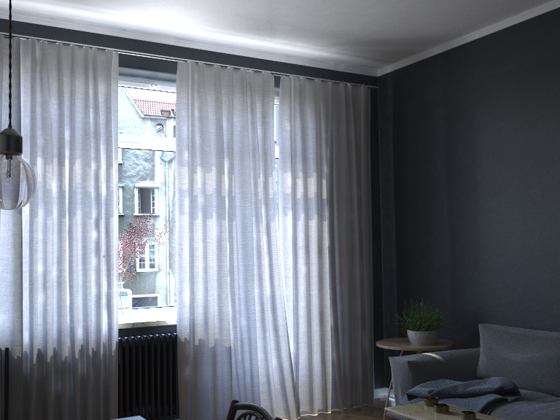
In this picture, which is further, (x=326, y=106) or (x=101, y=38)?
(x=326, y=106)

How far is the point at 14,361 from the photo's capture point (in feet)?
13.6

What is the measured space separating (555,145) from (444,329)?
1531 millimetres

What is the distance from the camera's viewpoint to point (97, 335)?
4.40 m

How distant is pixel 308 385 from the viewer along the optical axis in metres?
5.25

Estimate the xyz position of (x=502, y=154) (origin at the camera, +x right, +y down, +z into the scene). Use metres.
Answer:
(1.64, -0.41, 4.78)

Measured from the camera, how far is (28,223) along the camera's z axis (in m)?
4.24

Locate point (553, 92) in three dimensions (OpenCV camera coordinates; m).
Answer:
(1.86, -0.80, 4.42)

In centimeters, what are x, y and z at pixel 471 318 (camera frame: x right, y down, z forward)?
(149, 84, 501)

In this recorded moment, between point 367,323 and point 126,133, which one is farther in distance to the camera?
point 367,323

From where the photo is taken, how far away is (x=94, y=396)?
14.4 ft

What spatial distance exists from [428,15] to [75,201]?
2.80m

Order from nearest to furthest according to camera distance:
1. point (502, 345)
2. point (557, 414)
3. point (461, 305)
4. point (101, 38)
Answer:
point (557, 414)
point (502, 345)
point (101, 38)
point (461, 305)

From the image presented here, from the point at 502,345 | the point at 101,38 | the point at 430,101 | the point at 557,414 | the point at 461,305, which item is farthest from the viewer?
the point at 430,101

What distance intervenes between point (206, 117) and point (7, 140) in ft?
11.7

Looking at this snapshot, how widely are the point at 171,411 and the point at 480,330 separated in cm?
228

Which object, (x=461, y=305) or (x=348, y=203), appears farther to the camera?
(x=348, y=203)

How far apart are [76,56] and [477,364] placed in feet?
11.6

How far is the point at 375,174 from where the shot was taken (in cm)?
597

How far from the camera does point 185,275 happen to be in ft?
15.6

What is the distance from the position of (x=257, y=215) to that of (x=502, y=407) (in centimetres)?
227

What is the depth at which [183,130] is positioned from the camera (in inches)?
191

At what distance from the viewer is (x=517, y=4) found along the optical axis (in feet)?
14.7
